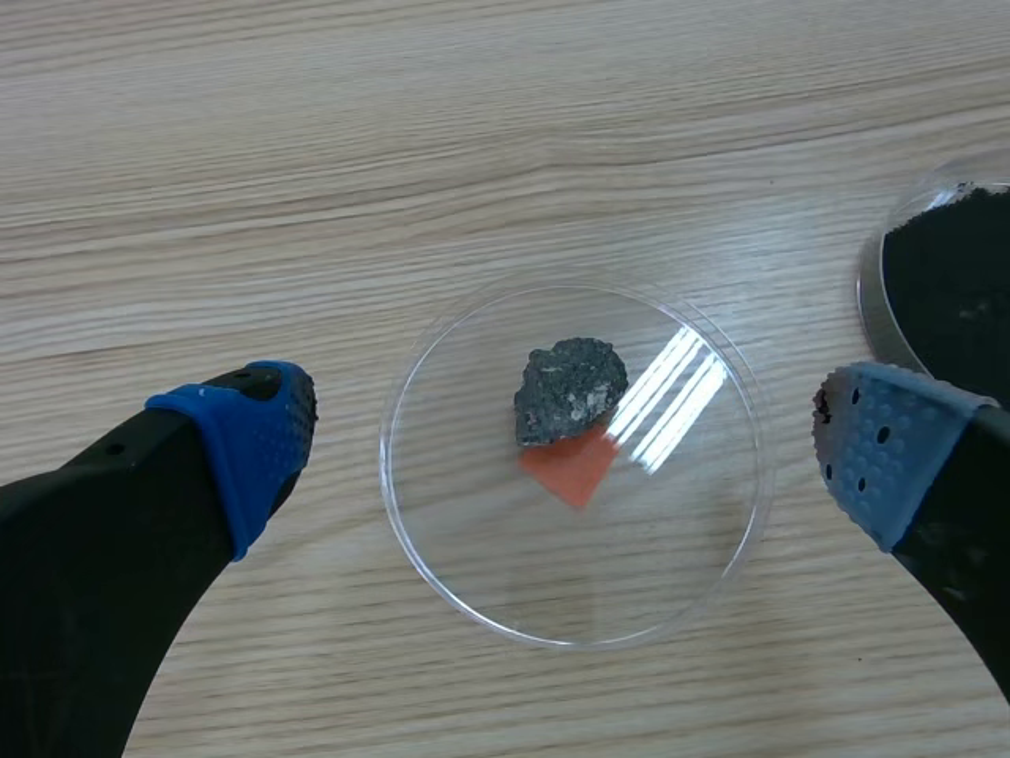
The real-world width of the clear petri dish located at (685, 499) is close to 0.09m.
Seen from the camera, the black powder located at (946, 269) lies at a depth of 0.16m.
